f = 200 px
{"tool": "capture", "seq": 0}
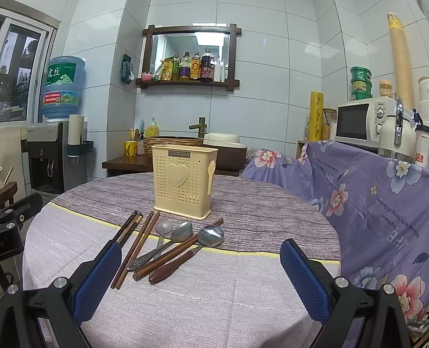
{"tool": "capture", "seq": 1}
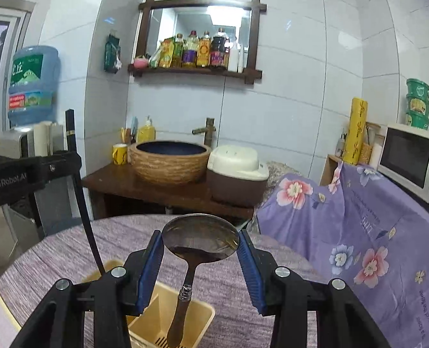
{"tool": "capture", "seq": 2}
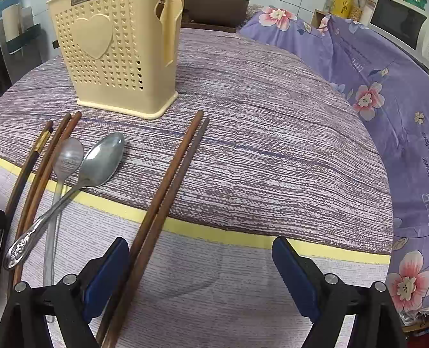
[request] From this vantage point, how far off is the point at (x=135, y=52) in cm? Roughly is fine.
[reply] 14 cm
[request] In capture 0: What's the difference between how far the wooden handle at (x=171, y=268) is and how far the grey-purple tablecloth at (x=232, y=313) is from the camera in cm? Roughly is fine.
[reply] 7 cm
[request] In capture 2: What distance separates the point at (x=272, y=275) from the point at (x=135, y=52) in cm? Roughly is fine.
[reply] 21 cm
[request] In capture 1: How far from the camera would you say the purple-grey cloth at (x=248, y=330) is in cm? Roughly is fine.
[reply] 26 cm
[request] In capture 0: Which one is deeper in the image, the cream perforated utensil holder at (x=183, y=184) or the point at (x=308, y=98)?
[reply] the point at (x=308, y=98)
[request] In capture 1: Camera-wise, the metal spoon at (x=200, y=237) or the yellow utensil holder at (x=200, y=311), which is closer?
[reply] the metal spoon
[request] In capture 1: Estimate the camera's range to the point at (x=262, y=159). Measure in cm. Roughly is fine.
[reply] 115 cm
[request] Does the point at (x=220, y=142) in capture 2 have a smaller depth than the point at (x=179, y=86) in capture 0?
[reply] yes
